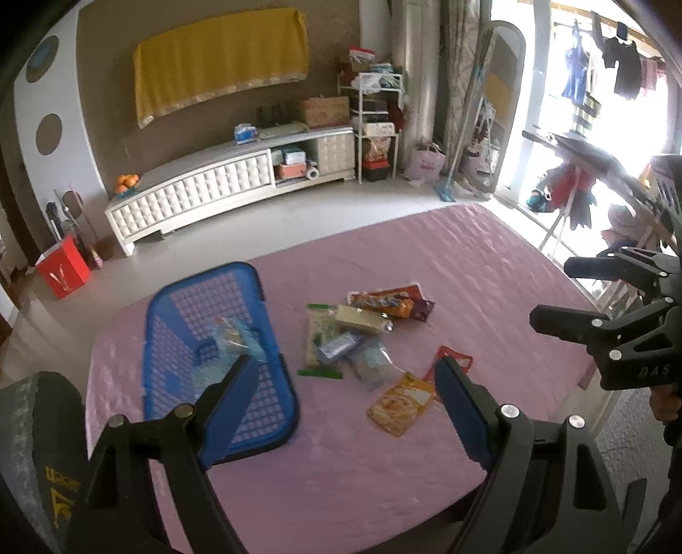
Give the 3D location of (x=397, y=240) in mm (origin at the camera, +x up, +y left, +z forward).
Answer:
(103, -119, 583)

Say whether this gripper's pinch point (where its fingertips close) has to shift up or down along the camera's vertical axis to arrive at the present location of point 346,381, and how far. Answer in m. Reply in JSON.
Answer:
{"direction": "down", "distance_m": 0.103}

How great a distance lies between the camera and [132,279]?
3.679 feet

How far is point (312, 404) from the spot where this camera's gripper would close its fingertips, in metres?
0.24

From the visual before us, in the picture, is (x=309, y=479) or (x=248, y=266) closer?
(x=309, y=479)

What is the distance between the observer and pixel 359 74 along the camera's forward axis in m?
1.18

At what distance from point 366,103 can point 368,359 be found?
5.184 ft

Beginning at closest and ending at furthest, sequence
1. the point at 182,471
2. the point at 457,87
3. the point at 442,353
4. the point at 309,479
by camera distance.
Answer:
1. the point at 182,471
2. the point at 309,479
3. the point at 442,353
4. the point at 457,87

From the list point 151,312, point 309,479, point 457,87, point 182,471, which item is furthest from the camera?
point 457,87

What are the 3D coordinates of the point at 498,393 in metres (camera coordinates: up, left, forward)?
(-0.167, -0.236, 0.327)

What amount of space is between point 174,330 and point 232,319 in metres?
0.10

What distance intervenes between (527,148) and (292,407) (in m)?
1.96

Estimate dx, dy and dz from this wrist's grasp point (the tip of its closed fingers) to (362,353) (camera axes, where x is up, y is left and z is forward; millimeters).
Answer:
(-64, -26, 241)

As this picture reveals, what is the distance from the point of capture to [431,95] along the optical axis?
4.600ft

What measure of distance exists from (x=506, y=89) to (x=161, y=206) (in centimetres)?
281.4

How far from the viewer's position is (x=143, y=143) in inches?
44.16

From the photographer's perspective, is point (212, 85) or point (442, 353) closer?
point (442, 353)

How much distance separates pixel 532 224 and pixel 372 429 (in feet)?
5.91

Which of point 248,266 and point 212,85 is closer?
point 248,266

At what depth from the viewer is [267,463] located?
27.0 centimetres

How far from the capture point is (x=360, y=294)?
0.45m

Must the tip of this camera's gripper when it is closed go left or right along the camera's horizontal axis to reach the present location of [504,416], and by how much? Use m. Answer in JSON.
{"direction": "right", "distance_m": 0.053}

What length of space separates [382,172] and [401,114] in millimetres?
452

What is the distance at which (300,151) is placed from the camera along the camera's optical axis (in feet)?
4.79

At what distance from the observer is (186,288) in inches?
13.00

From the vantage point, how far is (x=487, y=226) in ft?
2.06

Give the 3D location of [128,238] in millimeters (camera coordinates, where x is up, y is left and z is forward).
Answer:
(295, 1358, 1204)
